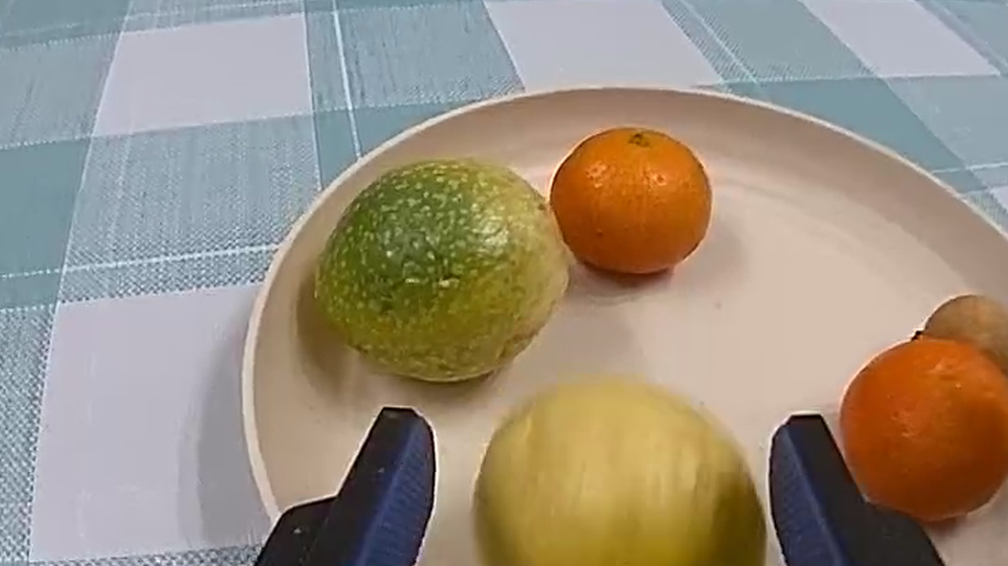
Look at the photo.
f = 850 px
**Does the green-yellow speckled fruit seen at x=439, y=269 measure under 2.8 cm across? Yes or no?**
no

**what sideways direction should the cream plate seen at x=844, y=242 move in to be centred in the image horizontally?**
left

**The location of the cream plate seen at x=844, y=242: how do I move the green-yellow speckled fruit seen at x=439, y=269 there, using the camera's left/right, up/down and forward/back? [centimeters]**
11.5 cm to the right, 0.3 cm up, 9.1 cm forward

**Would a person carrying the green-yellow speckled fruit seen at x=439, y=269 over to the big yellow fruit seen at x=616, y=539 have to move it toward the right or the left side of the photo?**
right

